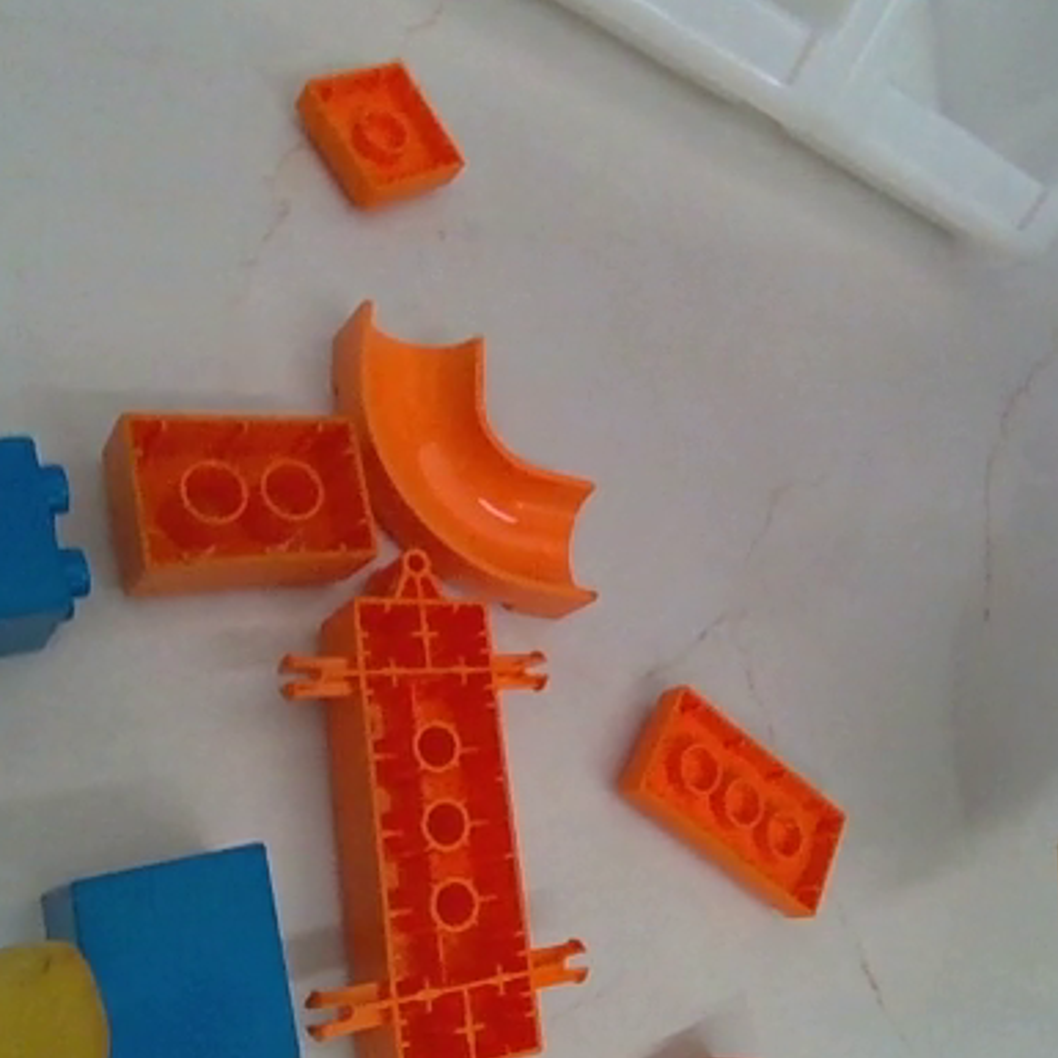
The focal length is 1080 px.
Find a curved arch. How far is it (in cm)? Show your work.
Position in the image: (493, 515)
Opposite edges: (349, 325), (570, 612)
Size in pixels = √((570 − 349)² + (612 − 325)²) = 362 px
True size ≈ 8.5 cm
Depth = focal length × true size ÷ size in pixels = 1080 × 8.5 ÷ 362 = 25.4 cm
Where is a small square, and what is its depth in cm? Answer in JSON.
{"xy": [174, 938], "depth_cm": 17.7}
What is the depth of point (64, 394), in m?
0.22
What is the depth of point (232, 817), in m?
0.22
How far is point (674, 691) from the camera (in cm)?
27.8
